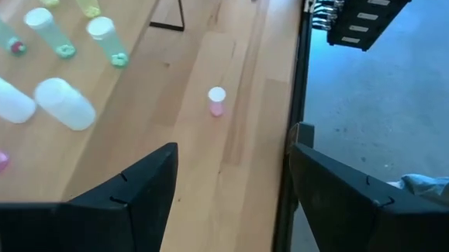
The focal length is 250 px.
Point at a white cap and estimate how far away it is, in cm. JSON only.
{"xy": [101, 27], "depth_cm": 26.6}
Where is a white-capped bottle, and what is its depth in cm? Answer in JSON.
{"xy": [39, 18], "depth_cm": 27.4}
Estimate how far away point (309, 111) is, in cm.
134.6
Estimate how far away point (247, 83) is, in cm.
47.5
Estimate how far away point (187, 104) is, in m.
0.456
